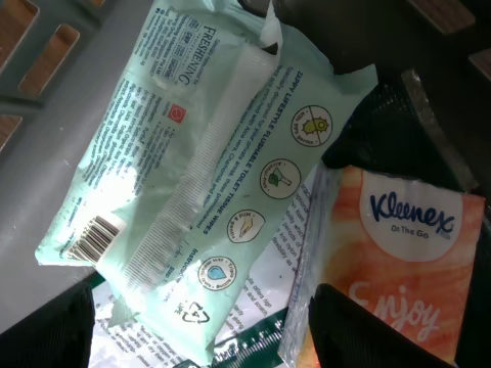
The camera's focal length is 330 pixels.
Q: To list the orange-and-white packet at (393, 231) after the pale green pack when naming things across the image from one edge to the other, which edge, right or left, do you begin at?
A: left
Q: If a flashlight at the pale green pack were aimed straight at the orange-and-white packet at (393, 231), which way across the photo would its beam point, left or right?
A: right
